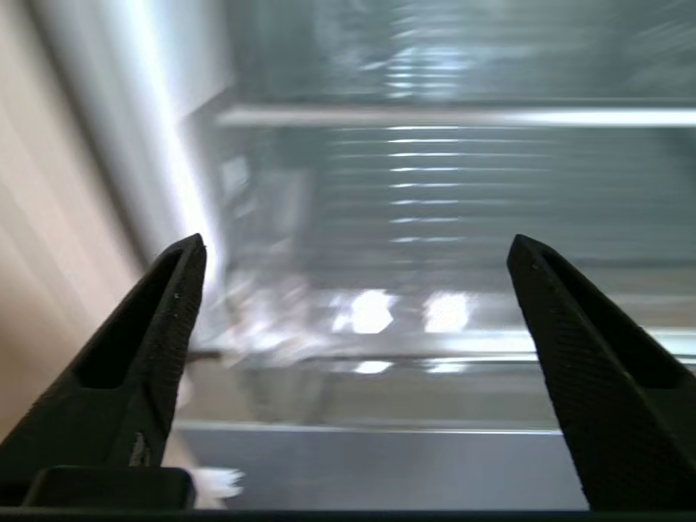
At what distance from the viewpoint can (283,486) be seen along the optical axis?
425mm

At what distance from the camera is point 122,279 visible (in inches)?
13.20

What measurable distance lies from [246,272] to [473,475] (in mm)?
266

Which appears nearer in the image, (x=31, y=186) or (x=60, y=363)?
(x=31, y=186)

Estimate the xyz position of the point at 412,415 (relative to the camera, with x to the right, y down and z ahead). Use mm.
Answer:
(48, 118, 361)

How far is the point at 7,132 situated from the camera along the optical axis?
238 mm

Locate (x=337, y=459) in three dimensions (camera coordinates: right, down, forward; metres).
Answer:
(-0.010, 0.164, 0.384)

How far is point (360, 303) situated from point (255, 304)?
8.0cm

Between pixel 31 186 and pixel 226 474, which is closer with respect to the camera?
pixel 31 186

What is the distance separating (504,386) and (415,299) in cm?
10.7

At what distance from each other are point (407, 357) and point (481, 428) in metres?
0.08

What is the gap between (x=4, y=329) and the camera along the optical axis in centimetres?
38.1

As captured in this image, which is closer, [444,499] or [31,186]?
[31,186]

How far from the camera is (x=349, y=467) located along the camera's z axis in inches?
15.51

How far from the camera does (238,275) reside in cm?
32.9

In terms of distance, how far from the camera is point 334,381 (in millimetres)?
374

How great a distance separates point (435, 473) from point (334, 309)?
177 mm

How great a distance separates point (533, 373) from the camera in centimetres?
39.1

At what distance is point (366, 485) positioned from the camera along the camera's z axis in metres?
0.42

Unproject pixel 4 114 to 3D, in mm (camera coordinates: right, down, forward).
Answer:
(-179, -76, 230)

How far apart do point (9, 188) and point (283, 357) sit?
227 millimetres
